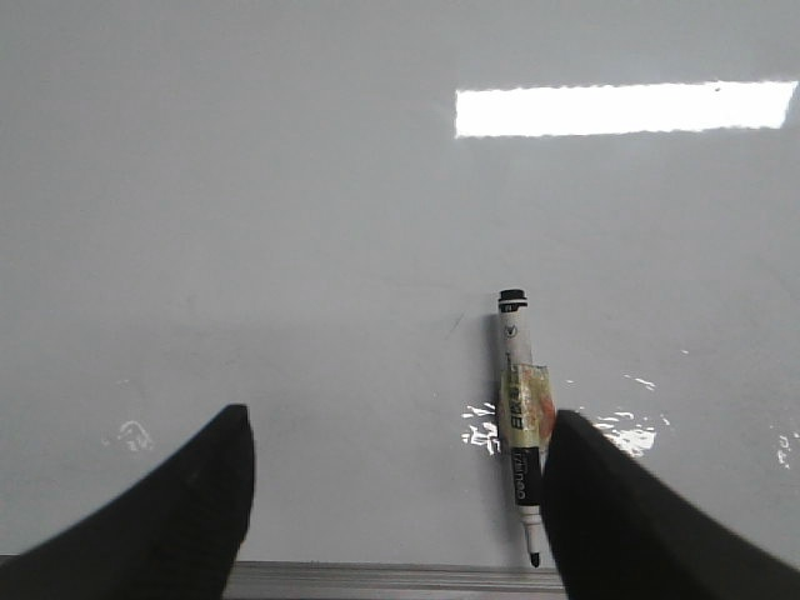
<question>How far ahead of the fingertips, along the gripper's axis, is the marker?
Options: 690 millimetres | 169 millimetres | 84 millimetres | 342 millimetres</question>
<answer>169 millimetres</answer>
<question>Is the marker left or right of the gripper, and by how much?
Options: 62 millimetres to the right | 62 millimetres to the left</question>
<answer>62 millimetres to the right</answer>
